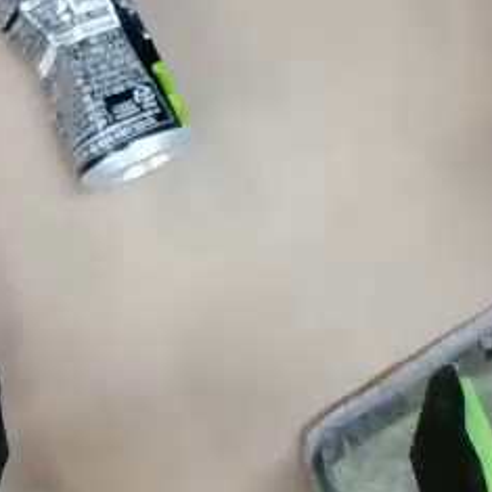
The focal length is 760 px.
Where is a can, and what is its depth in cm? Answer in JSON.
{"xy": [65, 11], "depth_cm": 30.7}
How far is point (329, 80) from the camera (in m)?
0.358
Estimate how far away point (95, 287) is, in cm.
33.7
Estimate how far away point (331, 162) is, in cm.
35.3
